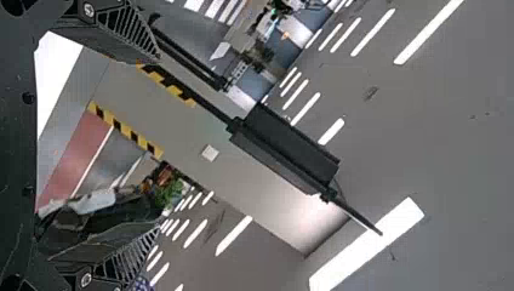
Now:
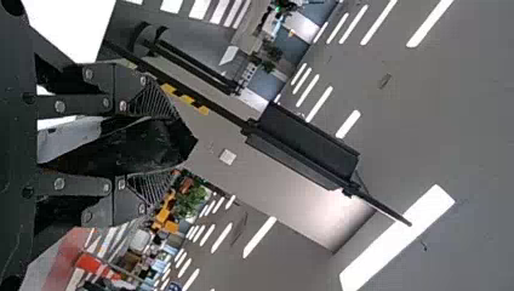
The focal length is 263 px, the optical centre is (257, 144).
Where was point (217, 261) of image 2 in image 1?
[189, 256]
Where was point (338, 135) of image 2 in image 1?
[321, 141]
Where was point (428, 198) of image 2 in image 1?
[400, 209]
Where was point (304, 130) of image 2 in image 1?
[289, 133]
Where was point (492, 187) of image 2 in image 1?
[459, 204]
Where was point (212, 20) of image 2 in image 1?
[207, 13]
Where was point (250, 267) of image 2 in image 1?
[222, 265]
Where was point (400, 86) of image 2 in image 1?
[384, 100]
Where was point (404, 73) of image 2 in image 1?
[389, 87]
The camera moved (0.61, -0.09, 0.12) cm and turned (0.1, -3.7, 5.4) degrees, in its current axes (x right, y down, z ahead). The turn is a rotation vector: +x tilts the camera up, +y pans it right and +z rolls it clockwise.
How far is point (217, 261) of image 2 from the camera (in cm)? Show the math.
Match in image 1: (189, 256)
Lens distortion: small
Without the rotation = (189, 256) rotated by (-0.1, 3.7, -5.4) degrees = (217, 260)
Shift in y = 260 − 261 = -1 px, too small to triangulate
Depth by eye ≈ 633.1 cm
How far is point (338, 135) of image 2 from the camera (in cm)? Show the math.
Match in image 1: (321, 141)
Lens distortion: small
Without the rotation = (321, 141) rotated by (-0.1, 3.7, -5.4) degrees = (339, 134)
Shift in x = 339 − 338 = 1 px, too small to triangulate
Depth by eye ≈ 431.9 cm
